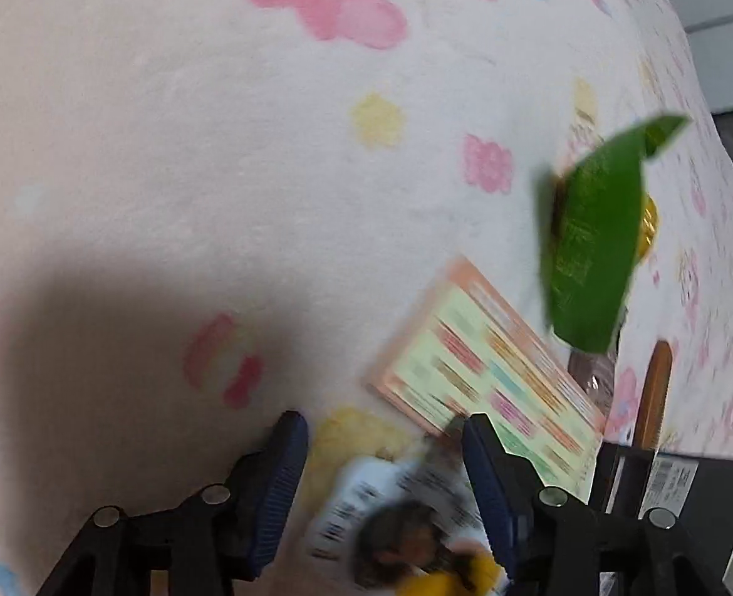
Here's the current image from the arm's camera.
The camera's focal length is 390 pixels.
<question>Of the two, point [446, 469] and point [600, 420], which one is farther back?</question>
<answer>Point [600, 420].</answer>
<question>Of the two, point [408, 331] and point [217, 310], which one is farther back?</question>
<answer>Point [408, 331].</answer>
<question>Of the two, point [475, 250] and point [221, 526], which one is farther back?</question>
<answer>Point [475, 250].</answer>
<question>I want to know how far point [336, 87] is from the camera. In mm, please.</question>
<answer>93 mm.</answer>
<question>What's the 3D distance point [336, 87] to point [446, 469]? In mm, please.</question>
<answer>roughly 120 mm</answer>
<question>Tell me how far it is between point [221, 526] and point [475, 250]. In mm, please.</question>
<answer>Around 107 mm.</answer>
